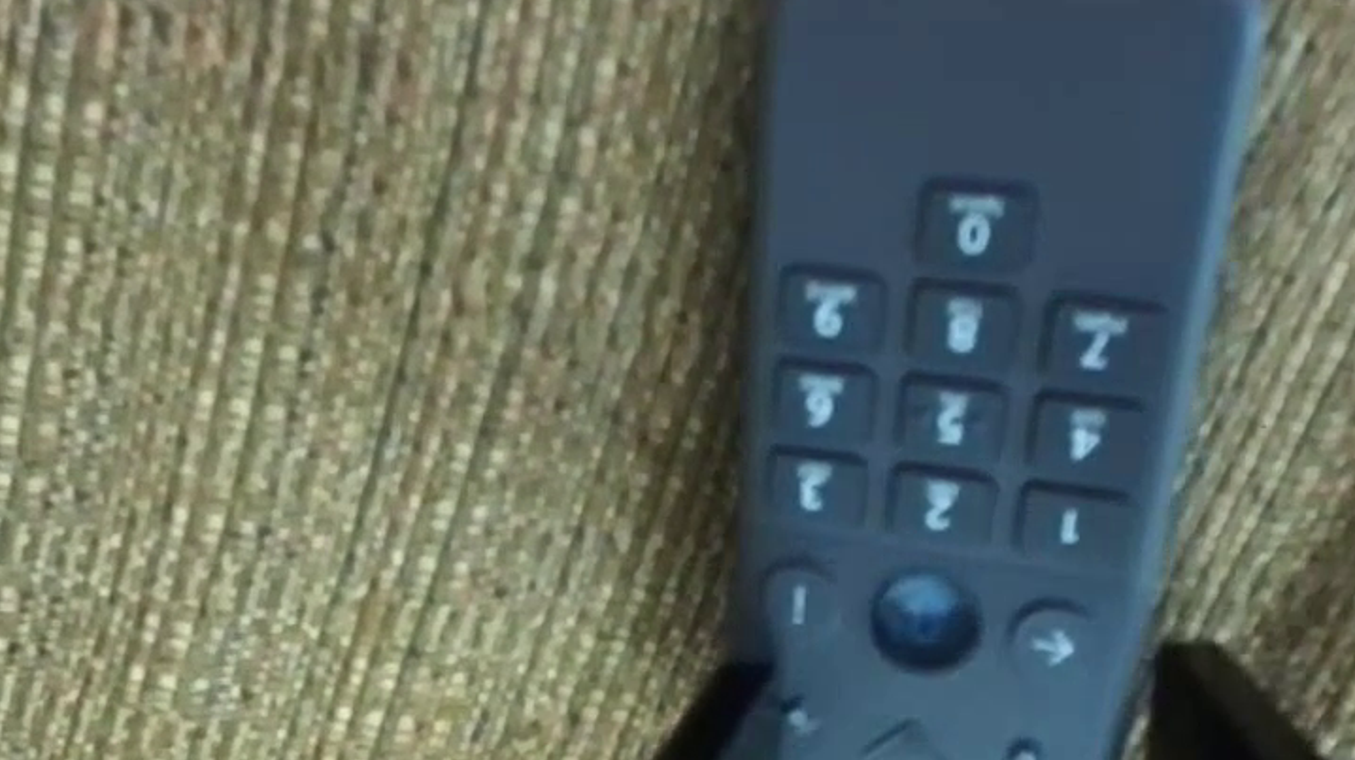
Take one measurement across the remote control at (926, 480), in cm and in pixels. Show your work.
True span ~ 4.5 cm
Endpoints: (742, 455), (1175, 516)
Span in the image = sqrt((1175 - 742)**2 + (516 - 455)**2) = 437 px
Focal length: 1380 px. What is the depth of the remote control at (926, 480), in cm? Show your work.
Depth = focal length * true span / span in the image = 1380 * 4.5 / 437 = 14.2 cm
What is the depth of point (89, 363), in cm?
14.6
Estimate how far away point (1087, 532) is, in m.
0.142
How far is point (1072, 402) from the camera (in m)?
0.137
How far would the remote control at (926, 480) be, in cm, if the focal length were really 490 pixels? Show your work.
Depth = focal length * true span / span in the image = 490 * 4.5 / 437 = 5.0 cm
